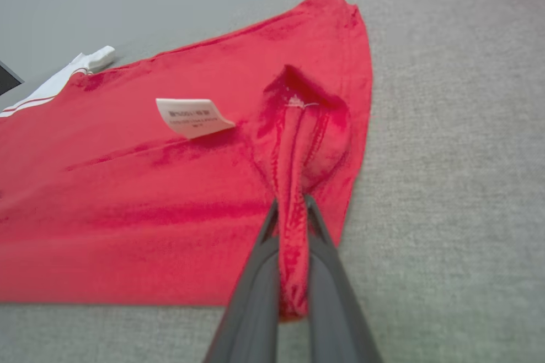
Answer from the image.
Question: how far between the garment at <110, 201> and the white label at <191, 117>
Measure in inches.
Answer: around 2.6 in

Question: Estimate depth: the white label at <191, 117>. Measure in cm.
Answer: around 14.0 cm

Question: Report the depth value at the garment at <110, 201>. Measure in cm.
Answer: around 14.5 cm

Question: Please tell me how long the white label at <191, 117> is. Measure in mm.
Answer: around 33 mm

